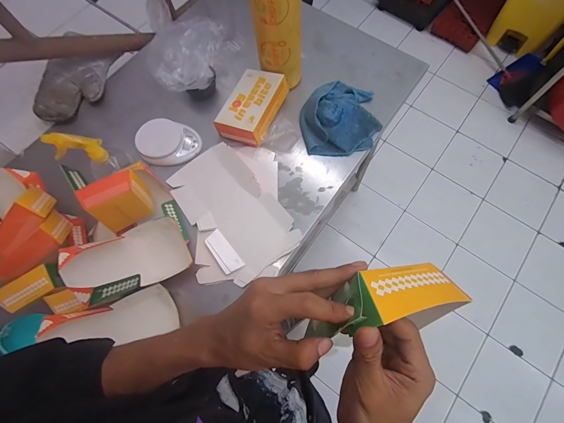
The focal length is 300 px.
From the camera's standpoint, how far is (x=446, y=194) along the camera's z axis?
1518 millimetres

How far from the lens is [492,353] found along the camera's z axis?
123.7 cm

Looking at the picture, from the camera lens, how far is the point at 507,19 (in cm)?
167.7

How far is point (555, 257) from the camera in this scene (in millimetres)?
1386

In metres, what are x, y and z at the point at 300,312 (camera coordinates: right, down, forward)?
(0.015, 0.075, 0.221)

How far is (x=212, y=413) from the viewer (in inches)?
12.62

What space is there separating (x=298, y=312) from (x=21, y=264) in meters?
0.560

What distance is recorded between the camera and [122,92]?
819 millimetres

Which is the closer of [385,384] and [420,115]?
[385,384]

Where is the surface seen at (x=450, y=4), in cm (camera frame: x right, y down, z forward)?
(103.6, -127.1, 178.4)

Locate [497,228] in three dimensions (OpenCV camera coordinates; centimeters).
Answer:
(113.2, 8.8, 150.0)

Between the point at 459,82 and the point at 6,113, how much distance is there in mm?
2128

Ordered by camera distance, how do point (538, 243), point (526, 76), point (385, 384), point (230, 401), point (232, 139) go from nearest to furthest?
point (385, 384) → point (230, 401) → point (232, 139) → point (538, 243) → point (526, 76)

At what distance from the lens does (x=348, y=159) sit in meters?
0.721

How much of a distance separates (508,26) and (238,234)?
2.097 metres

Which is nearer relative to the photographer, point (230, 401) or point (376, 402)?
point (376, 402)

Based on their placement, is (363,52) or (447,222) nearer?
(363,52)

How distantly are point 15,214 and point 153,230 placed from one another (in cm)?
20.8

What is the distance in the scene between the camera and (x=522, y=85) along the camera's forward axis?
1.642 m

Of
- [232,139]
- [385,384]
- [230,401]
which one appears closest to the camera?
[385,384]

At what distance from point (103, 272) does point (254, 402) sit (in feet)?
1.132

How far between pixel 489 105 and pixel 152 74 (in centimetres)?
179.7

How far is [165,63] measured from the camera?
2.451 feet
